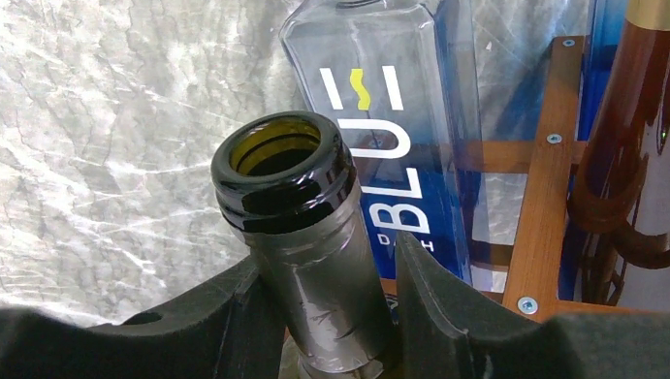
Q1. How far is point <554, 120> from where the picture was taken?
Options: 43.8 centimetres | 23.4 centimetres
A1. 23.4 centimetres

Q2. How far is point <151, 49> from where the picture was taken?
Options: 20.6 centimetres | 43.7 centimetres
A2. 20.6 centimetres

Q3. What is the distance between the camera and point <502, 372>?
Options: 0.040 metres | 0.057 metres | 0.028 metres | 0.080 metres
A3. 0.040 metres

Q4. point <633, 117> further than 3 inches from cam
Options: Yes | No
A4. Yes

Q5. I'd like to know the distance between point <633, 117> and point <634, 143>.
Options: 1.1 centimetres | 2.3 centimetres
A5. 1.1 centimetres

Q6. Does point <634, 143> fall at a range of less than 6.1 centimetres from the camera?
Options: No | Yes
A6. No

